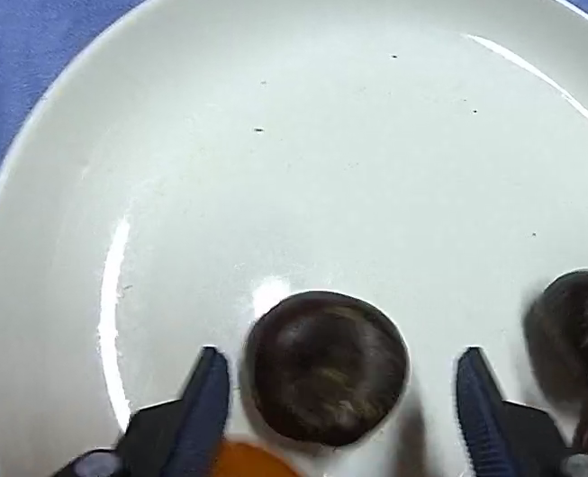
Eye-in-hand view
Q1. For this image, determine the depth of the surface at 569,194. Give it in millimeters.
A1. 186 mm

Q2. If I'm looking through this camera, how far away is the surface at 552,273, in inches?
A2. 6.9 in

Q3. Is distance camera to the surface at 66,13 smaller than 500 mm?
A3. yes

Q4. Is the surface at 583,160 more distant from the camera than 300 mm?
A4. no

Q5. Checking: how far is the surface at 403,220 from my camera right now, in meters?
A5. 0.177 m

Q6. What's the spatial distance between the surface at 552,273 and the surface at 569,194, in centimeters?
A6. 3.3 cm

